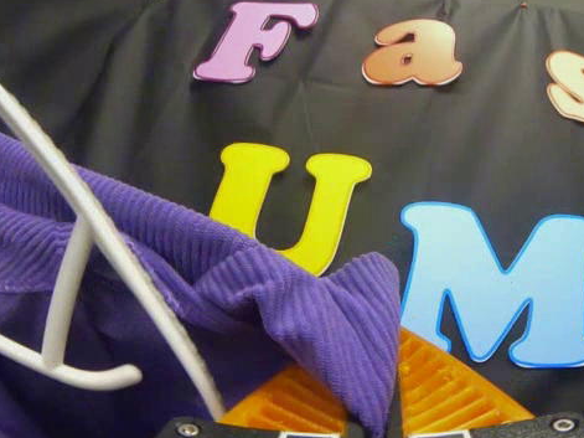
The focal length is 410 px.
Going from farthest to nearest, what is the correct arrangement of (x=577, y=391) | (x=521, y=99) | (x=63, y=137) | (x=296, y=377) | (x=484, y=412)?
(x=63, y=137) → (x=521, y=99) → (x=577, y=391) → (x=296, y=377) → (x=484, y=412)

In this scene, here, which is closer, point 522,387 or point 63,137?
point 522,387

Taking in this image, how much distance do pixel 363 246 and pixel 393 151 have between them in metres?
0.215

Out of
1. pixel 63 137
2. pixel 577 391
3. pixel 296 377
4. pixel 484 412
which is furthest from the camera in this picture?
pixel 63 137

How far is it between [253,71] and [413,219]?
1.822ft

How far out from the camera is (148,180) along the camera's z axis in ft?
2.868

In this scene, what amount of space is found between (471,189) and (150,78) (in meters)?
0.867

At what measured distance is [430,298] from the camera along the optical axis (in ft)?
1.964

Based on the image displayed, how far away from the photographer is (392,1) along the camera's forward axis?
2.876 feet

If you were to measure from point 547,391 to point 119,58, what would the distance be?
1.318 metres

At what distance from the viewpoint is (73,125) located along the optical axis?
3.161 ft

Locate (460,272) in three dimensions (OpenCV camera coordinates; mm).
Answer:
(263, 106, 597)

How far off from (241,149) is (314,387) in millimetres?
758

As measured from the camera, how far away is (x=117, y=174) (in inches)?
35.31

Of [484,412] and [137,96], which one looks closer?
[484,412]

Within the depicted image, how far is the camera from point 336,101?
80.9 cm

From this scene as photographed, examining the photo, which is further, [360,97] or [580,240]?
[360,97]

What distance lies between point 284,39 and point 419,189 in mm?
558

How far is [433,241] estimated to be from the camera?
631 mm

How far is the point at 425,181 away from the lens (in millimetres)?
681

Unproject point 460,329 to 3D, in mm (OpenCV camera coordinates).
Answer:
(249, 207, 565)

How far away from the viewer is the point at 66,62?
93.0 cm

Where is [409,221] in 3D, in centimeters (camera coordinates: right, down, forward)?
(19.8, 0.8, 65.9)
